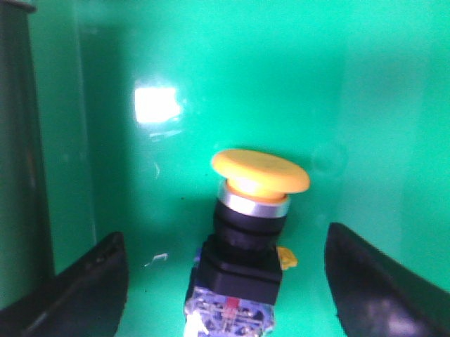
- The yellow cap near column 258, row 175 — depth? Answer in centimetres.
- That's 11.9 cm.
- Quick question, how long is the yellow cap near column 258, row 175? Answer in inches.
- Around 1.4 in, longest side.
